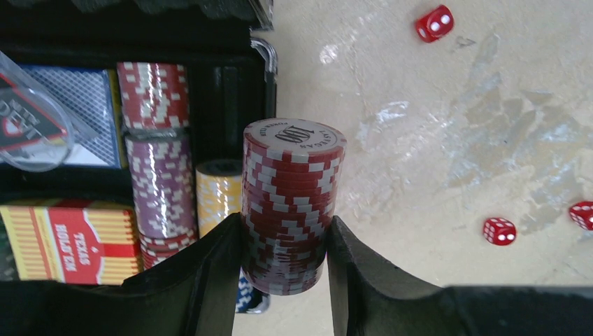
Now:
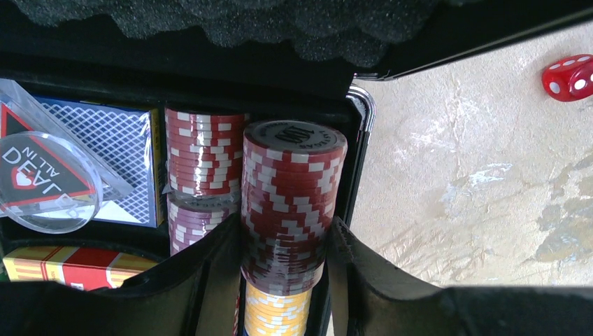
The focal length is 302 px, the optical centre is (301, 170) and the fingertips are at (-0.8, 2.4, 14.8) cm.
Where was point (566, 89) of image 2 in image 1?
[428, 32]
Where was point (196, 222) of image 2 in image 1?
[146, 152]
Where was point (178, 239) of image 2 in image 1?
[135, 170]
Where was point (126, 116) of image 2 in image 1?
[89, 74]
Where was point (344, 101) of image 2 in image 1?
[249, 49]
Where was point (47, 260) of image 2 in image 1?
[35, 205]
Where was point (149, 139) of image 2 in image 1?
[109, 92]
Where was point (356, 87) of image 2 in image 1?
[255, 39]
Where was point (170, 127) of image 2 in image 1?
[121, 77]
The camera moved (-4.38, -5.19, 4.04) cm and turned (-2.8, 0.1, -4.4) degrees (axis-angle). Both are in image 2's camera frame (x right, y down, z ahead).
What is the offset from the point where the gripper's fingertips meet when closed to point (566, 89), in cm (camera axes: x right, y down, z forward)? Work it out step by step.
In image 1: (428, 32)
Lens distortion: small
Corrected for the turn = (428, 32) rotated by (2.8, -0.1, 4.4) degrees = (441, 24)
Parallax in x = 441 - 566 = -125 px
Pixels from centre = 441 - 301 = 140 px
Depth = (focal length × move right - pixels from centre × move ahead) / parallax = (302 × (-4.38) - 140 × 4.04) / (-125) = (-1322.76 - 565.6) / (-125) = -1888.36 / (-125) = 15.1 cm
Right of the camera ≈ 13.5 cm
Down from the camera ≈ -4.1 cm
From the fingertips = (right, down, depth) - fingertips = (13.5, -4.1, 15.1) - (-0.8, 2.4, 14.8) = (14.3, -6.5, 0.3) cm
Between the fingers? no
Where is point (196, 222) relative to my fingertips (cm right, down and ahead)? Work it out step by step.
In image 1: (146, 152)
Lens distortion: small
Corrected for the turn = (146, 152) rotated by (2.8, -0.1, 4.4) degrees = (147, 125)
Parallax in y = 125 - 222 = -97 px
Pixels from centre = 125 - 170 = -45 px
Depth = (focal length × move down - pixels from centre × move ahead) / parallax = (302 × (-5.19) - (-45) × 4.04) / (-97) = (-1567.38 - (-181.8)) / (-97) = -1385.58 / (-97) = 14.3 cm
Right of the camera = (x - centre x) × depth / focal length = (196 - 301) × 14.3 / 302 = -5.0 cm
Down from the camera = (y - centre y) × depth / focal length = (222 - 170) × 14.3 / 302 = 2.5 cm
From the fingertips = (right, down, depth) - fingertips = (-5.0, 2.5, 14.3) - (-0.8, 2.4, 14.8) = (-4.2, 0.1, -0.5) cm
Between the fingers? maybe
